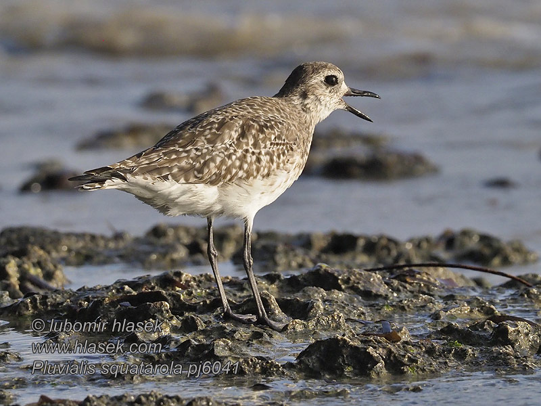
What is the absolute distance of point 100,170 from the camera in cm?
545

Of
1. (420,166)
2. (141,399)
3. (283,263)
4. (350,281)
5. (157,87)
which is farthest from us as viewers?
(157,87)

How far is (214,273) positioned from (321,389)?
1.58 m

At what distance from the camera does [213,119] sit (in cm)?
603

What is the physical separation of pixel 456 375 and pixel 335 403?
29.6 inches

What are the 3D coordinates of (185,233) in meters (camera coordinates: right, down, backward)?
(-0.82, 0.30, -8.60)

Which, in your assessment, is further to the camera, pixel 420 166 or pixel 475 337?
pixel 420 166

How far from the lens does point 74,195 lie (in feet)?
37.3

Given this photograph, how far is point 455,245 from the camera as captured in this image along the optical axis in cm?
860

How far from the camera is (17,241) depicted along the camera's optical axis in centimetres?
798

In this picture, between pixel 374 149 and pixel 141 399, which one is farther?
pixel 374 149

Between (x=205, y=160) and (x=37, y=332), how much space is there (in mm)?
1503

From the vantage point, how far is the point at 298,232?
9258 millimetres

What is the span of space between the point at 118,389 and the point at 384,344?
142 centimetres

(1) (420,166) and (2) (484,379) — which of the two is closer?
(2) (484,379)

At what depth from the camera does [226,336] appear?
5.10 metres

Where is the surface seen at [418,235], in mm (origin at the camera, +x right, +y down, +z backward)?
(1549, 344, -9359)

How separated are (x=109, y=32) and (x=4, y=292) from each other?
1694 centimetres

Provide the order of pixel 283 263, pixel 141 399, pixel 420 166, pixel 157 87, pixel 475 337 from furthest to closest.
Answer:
pixel 157 87 > pixel 420 166 > pixel 283 263 > pixel 475 337 > pixel 141 399

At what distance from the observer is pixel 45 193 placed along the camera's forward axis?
448 inches

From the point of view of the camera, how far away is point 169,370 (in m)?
4.70

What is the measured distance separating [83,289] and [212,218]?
3.28 feet

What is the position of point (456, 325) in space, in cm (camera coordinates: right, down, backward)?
(109, 72, -524)
